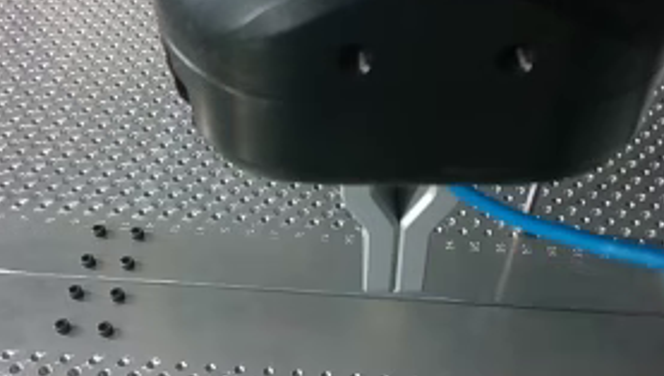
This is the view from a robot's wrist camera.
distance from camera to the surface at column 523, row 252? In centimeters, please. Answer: Around 56.9 cm.
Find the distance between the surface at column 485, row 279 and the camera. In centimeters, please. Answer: Estimated at 55.0 cm.
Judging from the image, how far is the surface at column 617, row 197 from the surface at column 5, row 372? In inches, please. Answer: 19.3 in
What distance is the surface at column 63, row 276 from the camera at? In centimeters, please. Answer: Its depth is about 54.6 cm.
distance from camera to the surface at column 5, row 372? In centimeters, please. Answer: About 48.8 cm from the camera.
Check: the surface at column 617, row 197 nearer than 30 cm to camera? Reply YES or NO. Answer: NO
